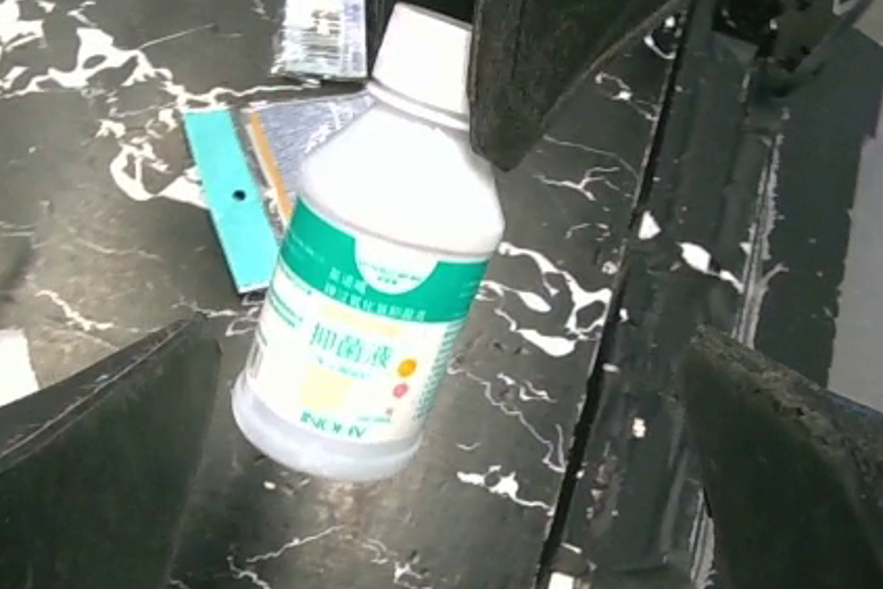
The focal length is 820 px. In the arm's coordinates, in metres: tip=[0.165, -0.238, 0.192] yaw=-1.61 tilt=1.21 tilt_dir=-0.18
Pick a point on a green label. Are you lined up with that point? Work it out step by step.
Green label: at (378, 278)
Going straight down, the gripper lands at: (407, 366)
Error right in the image ~ -0.010 m
Error up in the image ~ 0.016 m
Image right, in the arm's axes = (cos(yaw), sin(yaw)) = (cos(-1.61), sin(-1.61)) = (-0.039, -0.999)
Image up, in the arm's axes = (-sin(yaw), cos(yaw)) = (0.999, -0.039)
Move = error right * image right + error up * image up = -0.010 * (-0.039, -0.999) + 0.016 * (0.999, -0.039) = (0.016, 0.009) m
New position = tip + move = (0.165, -0.238) + (0.016, 0.009) = (0.181, -0.229) m
Distance to move = sqrt(0.016**2 + 0.009**2) = 0.018 m
Lined up (within 0.02 m)? 0.018 < 0.02, so yes
